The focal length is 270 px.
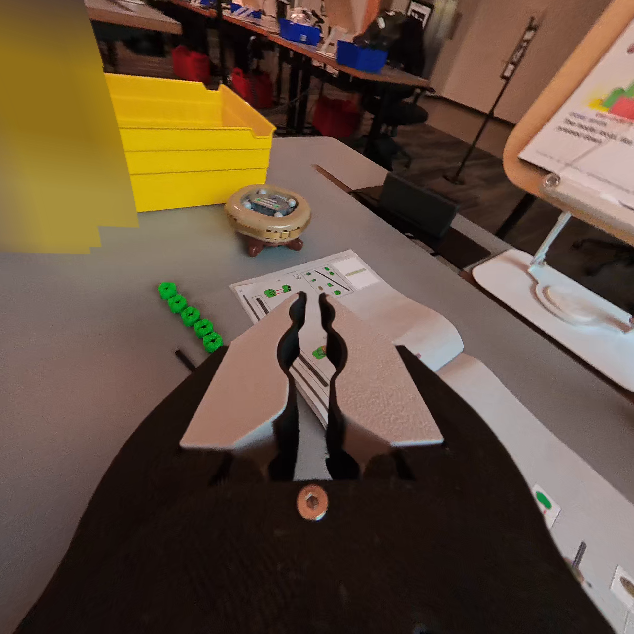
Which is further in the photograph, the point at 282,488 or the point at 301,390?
the point at 301,390

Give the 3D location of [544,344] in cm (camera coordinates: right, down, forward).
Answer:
(26.9, 3.3, 31.5)

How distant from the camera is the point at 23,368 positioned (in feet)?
0.658

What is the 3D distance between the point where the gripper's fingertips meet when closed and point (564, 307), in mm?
385

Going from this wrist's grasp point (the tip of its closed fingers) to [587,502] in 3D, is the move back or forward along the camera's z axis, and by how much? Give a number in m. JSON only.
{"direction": "forward", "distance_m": 0.052}

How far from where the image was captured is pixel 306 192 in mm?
472

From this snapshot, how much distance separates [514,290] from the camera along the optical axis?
37.4cm

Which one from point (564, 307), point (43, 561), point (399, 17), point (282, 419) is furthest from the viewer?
point (399, 17)

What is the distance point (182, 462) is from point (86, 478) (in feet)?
0.550

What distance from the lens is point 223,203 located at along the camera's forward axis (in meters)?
0.399

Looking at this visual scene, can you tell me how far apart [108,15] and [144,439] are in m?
1.646

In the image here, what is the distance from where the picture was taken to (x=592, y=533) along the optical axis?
191 mm

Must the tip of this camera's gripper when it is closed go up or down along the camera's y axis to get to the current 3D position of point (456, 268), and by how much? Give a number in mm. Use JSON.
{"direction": "up", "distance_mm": 60}

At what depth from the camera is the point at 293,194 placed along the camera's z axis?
0.345 m

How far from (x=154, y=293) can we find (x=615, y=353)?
530 millimetres

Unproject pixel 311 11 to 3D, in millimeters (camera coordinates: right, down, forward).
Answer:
(-45, -2706, 2355)

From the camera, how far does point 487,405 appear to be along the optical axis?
9.62 inches

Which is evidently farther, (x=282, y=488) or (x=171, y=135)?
(x=171, y=135)

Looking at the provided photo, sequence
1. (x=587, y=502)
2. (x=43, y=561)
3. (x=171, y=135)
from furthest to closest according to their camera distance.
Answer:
(x=171, y=135)
(x=587, y=502)
(x=43, y=561)

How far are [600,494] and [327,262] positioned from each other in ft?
1.078

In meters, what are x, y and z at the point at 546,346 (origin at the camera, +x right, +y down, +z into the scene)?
(0.270, 0.035, 0.313)

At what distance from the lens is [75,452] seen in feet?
0.566

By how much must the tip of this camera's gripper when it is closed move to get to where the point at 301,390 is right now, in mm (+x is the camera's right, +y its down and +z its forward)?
(-11, 74, 66)

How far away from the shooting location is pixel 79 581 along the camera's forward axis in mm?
44

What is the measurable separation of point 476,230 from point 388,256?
0.745 feet

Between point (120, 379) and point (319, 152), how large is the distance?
0.612 meters

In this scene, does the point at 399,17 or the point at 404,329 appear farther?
the point at 399,17
